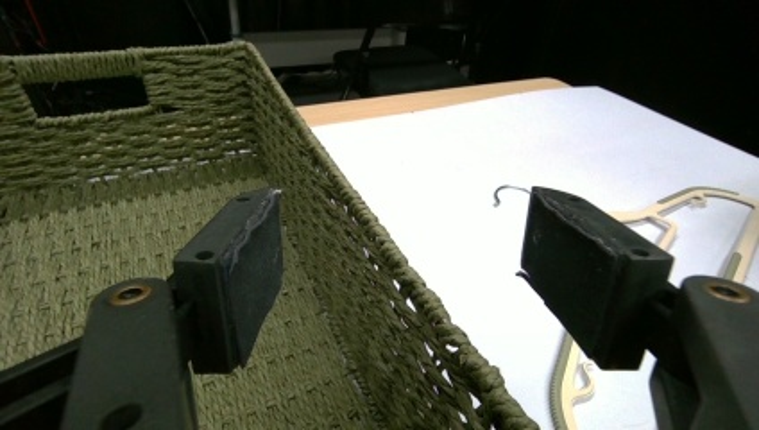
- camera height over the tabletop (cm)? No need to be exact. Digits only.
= 23
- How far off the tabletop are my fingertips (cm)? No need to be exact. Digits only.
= 15
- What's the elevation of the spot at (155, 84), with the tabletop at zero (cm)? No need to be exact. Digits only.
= 9
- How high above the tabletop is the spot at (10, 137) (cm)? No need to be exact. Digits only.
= 6
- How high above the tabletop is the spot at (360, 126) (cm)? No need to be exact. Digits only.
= 0
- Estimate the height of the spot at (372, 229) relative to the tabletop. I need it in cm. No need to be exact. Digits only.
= 12
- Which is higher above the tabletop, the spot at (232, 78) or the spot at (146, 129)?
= spot at (232, 78)
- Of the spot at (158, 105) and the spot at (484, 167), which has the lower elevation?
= spot at (484, 167)
